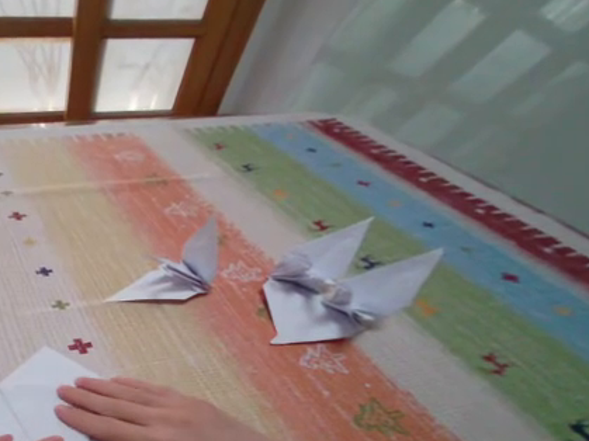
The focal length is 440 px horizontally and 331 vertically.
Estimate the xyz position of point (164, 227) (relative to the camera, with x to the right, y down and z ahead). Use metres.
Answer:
(-0.128, -0.001, 0.517)

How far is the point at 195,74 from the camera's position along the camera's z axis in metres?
2.32

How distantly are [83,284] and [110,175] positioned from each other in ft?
0.85

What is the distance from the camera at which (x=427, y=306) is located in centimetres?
54.0

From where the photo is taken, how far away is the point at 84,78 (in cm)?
197.8

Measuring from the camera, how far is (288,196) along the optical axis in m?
0.68

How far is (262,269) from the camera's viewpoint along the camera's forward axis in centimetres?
50.4

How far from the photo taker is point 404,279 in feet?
1.50

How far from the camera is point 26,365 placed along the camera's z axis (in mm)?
275

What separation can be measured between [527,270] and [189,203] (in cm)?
37.9

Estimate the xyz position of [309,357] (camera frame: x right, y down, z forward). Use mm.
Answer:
(23, 151, 409)

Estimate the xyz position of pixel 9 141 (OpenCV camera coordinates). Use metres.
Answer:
(-0.372, -0.175, 0.599)

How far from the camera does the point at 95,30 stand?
6.064 feet

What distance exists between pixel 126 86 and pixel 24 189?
184.8 centimetres

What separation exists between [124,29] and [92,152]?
160.0 cm

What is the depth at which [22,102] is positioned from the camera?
187.6 cm
